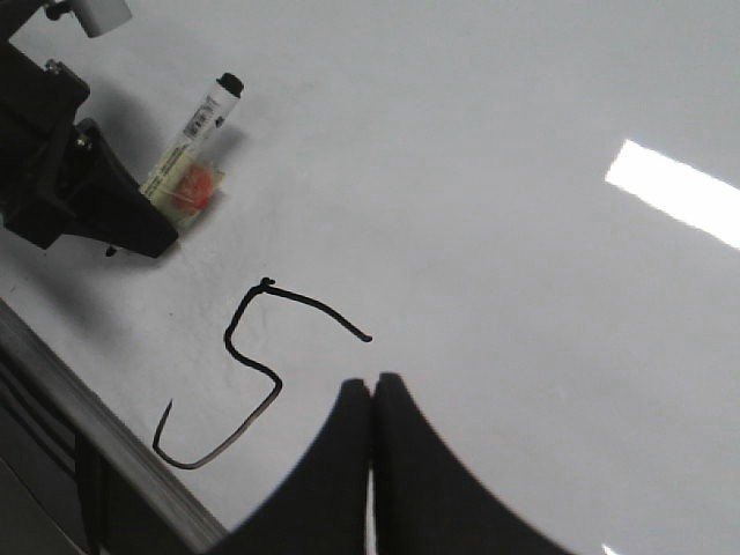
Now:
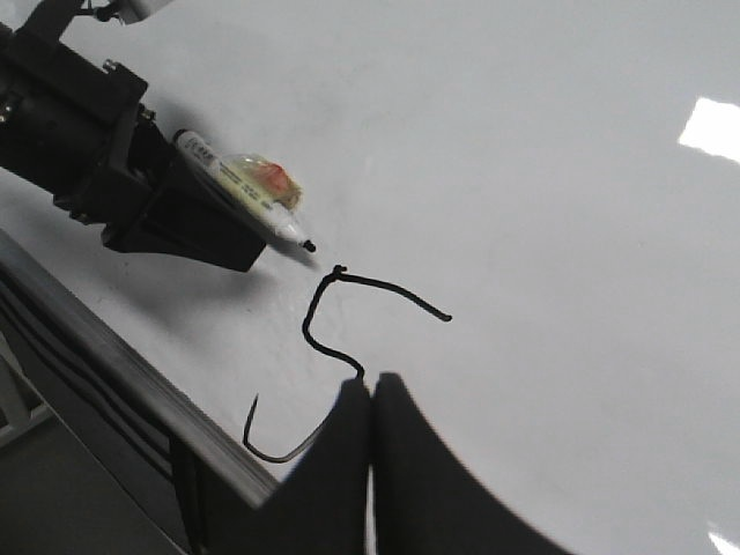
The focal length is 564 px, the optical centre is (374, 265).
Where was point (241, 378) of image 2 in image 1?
[156, 382]
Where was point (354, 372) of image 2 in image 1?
[272, 385]
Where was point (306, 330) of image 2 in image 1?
[229, 339]
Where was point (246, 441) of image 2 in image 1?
[156, 445]
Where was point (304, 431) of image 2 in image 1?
[216, 439]
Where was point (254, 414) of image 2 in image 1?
[167, 419]
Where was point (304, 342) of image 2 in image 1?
[225, 351]
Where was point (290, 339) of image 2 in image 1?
[211, 347]
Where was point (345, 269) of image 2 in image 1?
[272, 282]
